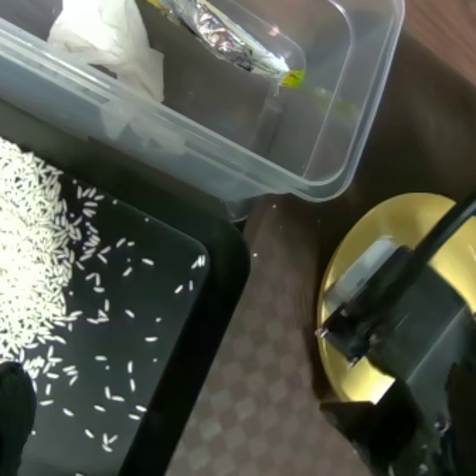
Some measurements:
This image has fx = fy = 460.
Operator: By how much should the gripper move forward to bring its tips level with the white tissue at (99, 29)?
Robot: 19.9 centimeters
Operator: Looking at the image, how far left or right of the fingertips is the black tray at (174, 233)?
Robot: left: 3.8 centimeters
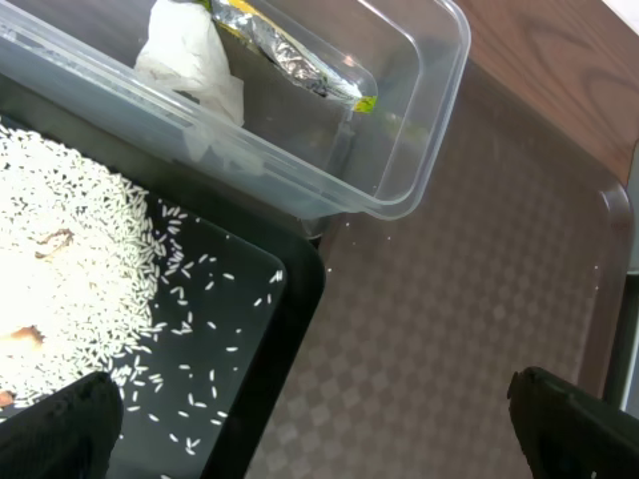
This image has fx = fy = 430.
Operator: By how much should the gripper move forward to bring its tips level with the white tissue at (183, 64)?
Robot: 19.8 centimeters
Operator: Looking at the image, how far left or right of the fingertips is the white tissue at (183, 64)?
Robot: left: 7.5 centimeters
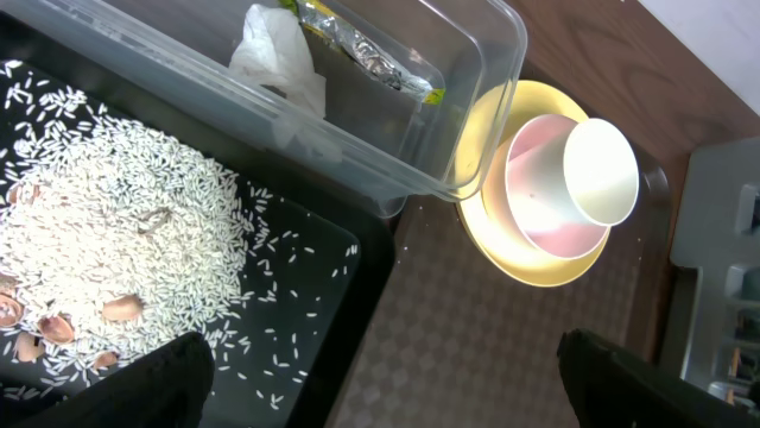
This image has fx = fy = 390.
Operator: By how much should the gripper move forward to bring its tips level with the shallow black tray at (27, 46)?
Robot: 16.8 centimeters
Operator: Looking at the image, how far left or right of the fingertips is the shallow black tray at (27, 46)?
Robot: left: 20.3 centimeters
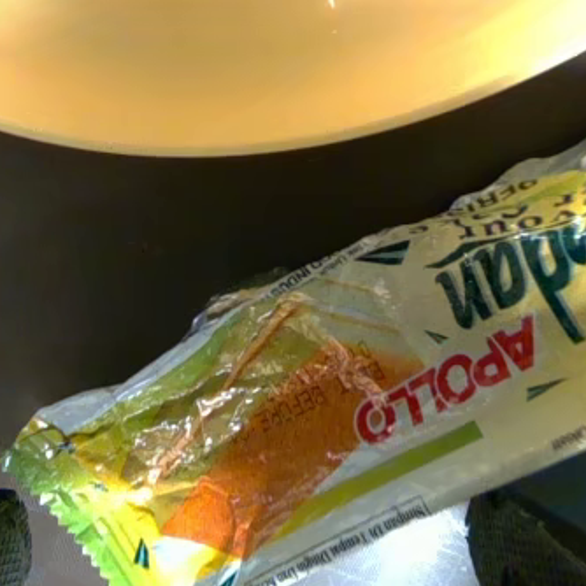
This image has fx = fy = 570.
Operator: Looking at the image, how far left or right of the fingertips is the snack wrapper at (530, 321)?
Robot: right: 4.1 centimeters
